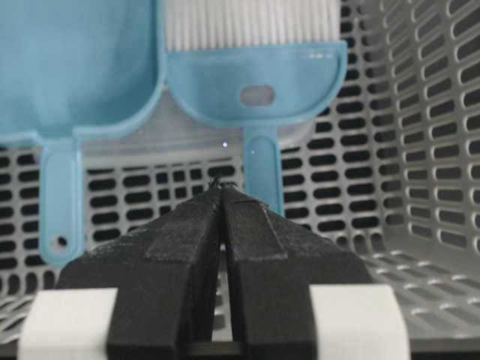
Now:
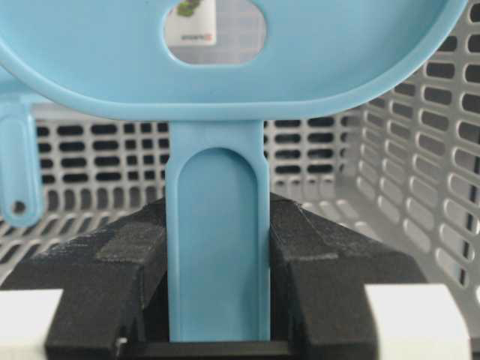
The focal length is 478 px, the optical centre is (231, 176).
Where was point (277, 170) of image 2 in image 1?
[320, 227]
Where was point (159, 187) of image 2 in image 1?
hidden
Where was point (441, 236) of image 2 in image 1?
out of view
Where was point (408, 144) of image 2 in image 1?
[461, 163]
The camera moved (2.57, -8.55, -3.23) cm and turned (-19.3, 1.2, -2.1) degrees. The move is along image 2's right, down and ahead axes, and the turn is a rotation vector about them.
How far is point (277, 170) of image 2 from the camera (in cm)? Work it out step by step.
Same point in image 1: (320, 227)
Lens distortion: small
Corrected for the turn = (320, 227) rotated by (19.3, -1.2, 2.1) degrees = (312, 67)
Shift in y = 67 - 170 = -103 px
Pixels from centre = 67 - 176 = -109 px
Depth = (focal length × move down - pixels from centre × move ahead) / shift = (478 × (-8.55) - (-109) × (-3.23)) / (-103) = (-4086.9 - 352.07) / (-103) = -4438.97 / (-103) = 43.1 cm
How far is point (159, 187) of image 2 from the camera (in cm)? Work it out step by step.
Same point in image 1: hidden, so can't triangulate
Depth ≈ 41.6 cm
